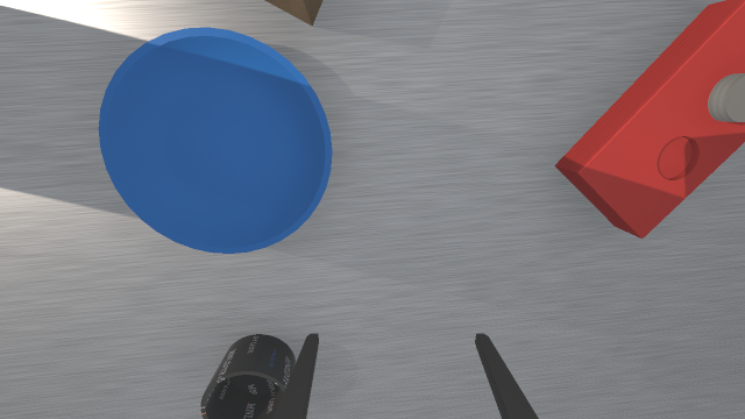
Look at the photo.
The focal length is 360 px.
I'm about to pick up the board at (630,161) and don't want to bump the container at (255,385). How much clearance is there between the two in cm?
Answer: 17.1
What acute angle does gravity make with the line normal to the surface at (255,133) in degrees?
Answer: 0
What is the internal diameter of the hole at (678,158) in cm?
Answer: 2.1
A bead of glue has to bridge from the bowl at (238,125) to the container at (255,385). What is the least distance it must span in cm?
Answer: 5.4
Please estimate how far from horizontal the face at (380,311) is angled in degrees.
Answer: 0
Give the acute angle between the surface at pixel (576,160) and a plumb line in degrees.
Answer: 0
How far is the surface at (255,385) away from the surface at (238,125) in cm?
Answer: 14.4
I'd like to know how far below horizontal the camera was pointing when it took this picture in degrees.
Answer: 72
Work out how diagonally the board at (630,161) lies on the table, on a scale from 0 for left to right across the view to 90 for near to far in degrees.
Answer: 49
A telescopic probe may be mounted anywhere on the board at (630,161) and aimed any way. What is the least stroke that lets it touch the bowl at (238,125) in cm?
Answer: 11.3
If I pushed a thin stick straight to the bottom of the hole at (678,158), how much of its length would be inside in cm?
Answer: 0.4
